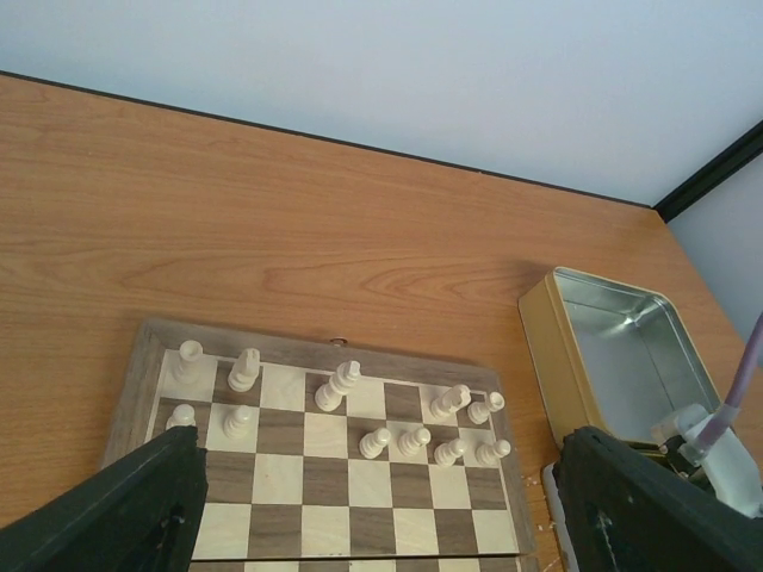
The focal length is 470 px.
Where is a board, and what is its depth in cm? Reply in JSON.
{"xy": [295, 495], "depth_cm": 28.5}
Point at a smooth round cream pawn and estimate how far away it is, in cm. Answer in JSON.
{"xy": [374, 441], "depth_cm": 30.6}
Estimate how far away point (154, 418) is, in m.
0.277
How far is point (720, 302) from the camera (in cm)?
76.2
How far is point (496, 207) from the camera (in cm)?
60.2
